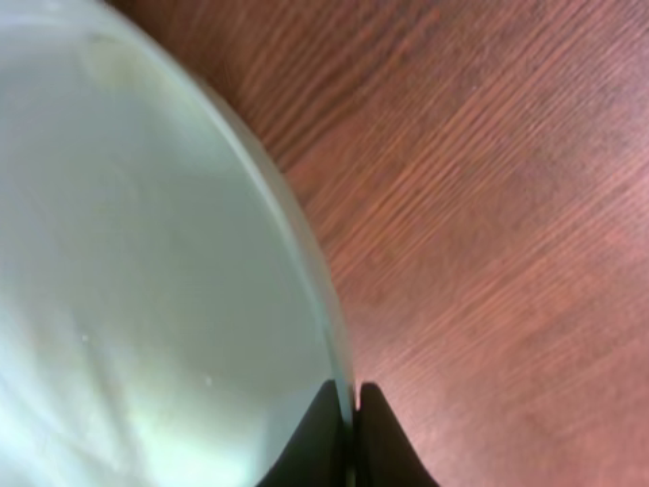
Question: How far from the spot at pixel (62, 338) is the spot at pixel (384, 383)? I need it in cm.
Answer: 12.3

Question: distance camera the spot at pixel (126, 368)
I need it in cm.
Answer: 13.5

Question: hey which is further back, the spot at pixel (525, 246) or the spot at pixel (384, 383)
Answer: spot at pixel (384, 383)

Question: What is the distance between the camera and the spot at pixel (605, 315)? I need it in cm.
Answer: 14.7

